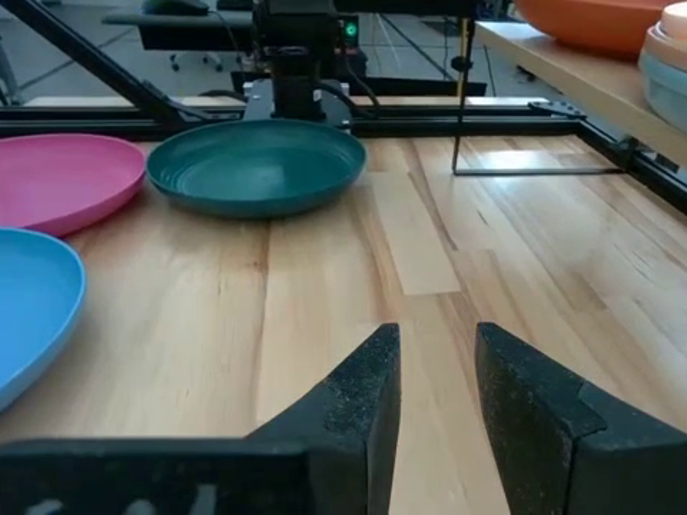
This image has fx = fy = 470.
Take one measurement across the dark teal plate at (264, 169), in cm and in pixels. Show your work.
Actual span ~ 18.8 cm
Edges: (148, 168), (361, 168)
Apparent span = 361 - 148 = 213 px
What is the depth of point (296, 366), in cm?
26.2
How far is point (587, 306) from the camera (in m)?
0.317
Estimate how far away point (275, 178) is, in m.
0.454
